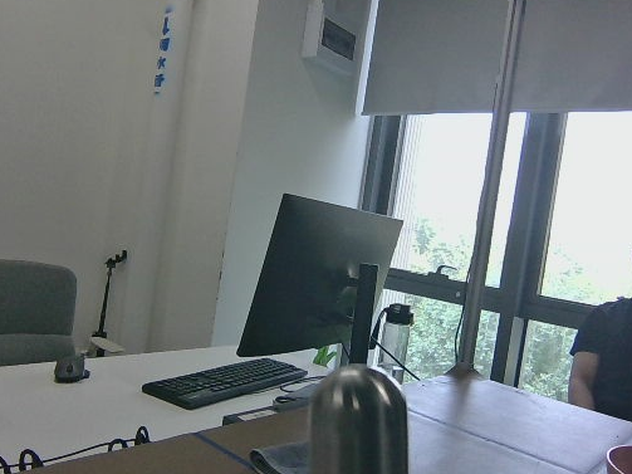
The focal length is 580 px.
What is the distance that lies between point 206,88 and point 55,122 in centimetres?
67.7

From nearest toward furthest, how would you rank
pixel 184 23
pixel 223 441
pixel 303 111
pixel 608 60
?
pixel 223 441 < pixel 608 60 < pixel 184 23 < pixel 303 111

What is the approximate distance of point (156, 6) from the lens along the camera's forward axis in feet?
9.062

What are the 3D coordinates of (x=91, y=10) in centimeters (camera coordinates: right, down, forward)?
(-100.0, -100.6, 261.5)

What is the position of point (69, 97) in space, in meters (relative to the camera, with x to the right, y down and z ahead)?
(-1.090, -0.618, 2.600)

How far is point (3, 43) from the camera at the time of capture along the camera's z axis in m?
2.358

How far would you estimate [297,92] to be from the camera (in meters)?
2.689

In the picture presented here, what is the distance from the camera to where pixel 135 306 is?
264.4cm

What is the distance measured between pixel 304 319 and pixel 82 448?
1.603 feet

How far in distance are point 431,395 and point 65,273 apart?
1497 mm

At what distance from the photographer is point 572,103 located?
242.6 centimetres

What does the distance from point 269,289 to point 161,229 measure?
1.704 m

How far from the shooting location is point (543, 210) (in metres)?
2.709

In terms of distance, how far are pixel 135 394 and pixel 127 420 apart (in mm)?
165

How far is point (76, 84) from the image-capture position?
102.86 inches

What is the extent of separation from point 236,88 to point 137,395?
1568 millimetres

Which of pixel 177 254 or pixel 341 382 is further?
pixel 177 254

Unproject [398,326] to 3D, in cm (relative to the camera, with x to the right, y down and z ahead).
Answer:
(20.7, 22.3, 145.3)

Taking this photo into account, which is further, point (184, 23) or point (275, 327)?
point (184, 23)

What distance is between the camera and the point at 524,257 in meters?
2.724

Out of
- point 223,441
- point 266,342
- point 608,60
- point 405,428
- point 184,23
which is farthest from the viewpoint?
point 184,23

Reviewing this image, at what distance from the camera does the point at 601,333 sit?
2.078m

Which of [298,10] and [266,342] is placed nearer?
[266,342]
